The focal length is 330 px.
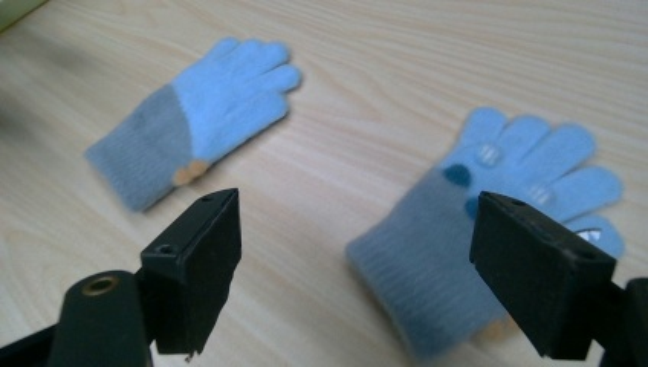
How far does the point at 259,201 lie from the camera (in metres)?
0.178

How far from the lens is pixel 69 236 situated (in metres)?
0.183

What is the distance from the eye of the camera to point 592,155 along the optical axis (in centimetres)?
16.3

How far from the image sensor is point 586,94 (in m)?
0.181

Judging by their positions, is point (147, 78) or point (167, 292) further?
point (147, 78)

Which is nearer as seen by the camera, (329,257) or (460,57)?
(329,257)

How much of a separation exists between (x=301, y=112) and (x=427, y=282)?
121 millimetres

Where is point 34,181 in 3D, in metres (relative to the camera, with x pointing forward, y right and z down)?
(0.204, -0.179, -0.001)

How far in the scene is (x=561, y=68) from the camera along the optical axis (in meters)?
0.191

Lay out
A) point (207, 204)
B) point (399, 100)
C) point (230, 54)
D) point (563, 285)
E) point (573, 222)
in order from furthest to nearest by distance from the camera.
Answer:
1. point (230, 54)
2. point (399, 100)
3. point (573, 222)
4. point (207, 204)
5. point (563, 285)

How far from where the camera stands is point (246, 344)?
0.478 ft

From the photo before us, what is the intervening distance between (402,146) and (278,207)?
0.075 m

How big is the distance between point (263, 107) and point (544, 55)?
6.72 inches

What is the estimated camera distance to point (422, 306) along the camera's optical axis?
129 millimetres

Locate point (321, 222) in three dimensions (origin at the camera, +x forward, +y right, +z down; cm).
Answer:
(16.8, -0.1, 2.0)

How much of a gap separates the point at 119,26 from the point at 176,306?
11.36 inches

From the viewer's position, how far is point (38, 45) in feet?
0.890
